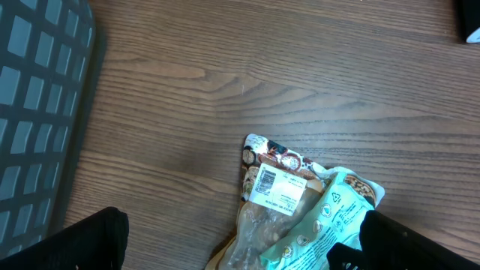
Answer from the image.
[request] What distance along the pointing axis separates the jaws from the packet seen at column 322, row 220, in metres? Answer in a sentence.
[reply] Only counting the approach direction, the packet seen at column 322, row 220 is forward of the fingertip plane by 0.096 metres.
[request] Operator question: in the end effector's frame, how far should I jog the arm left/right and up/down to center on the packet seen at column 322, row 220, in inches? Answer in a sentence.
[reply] The sideways and vertical offset from the gripper's axis to the packet seen at column 322, row 220 is 3.0 inches to the right and 3.8 inches down.
